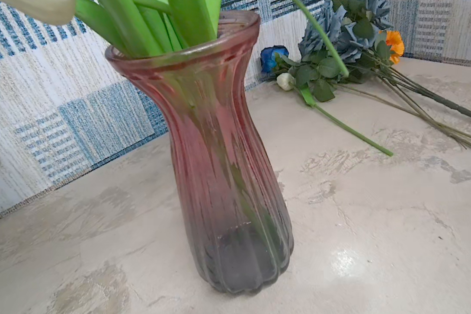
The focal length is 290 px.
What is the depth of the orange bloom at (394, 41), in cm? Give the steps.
Real size ≈ 6.4 cm
Edge pixels: (391, 30), (399, 60)
Apparent size = √((399 − 391)² + (60 − 30)²) = 31 px
Depth = focal length × real size ÷ apparent size = 290 × 6.4 ÷ 31 = 59.9 cm
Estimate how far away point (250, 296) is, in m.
0.281
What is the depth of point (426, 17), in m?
0.645
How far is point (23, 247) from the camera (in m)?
0.391
